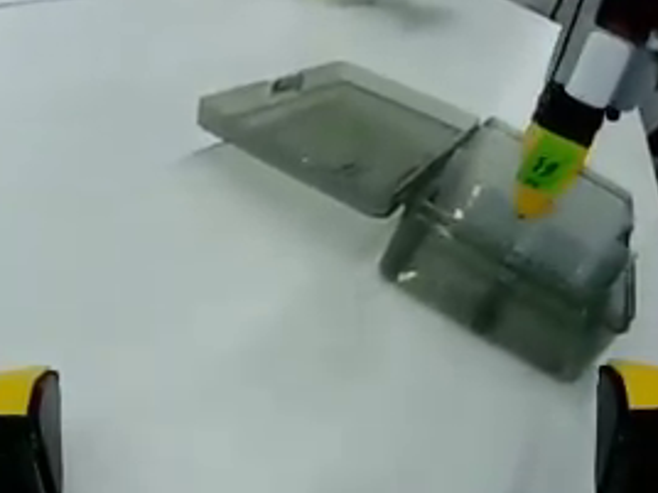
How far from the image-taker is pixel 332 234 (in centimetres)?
26.1

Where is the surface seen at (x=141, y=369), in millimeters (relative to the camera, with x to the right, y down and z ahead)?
(-63, 44, 166)

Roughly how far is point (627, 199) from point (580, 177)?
0.121 ft

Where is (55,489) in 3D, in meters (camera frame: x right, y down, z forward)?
(-0.053, 0.051, 0.085)

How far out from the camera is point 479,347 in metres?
0.228

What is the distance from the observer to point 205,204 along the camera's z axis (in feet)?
0.808

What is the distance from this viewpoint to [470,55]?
2.270 feet

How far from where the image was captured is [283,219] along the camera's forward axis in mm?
258

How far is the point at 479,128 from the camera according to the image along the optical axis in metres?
0.328

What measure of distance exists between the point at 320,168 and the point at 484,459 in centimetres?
15.1

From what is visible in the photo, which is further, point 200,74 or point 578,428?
point 200,74

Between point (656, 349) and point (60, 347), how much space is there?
309 millimetres

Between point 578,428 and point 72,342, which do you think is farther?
point 578,428

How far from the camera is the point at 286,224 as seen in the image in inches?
10.06

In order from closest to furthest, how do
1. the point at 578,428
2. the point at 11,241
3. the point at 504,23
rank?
1. the point at 11,241
2. the point at 578,428
3. the point at 504,23

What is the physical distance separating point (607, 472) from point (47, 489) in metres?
0.106

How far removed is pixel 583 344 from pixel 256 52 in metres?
0.353

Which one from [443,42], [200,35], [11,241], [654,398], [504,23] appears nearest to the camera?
[654,398]

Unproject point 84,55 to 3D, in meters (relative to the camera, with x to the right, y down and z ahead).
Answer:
(-0.176, -0.130, 0.322)

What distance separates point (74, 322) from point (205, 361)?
0.160 feet

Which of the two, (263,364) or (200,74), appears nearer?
(263,364)

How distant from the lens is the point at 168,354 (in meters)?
0.175

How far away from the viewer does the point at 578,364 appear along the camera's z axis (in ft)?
0.704
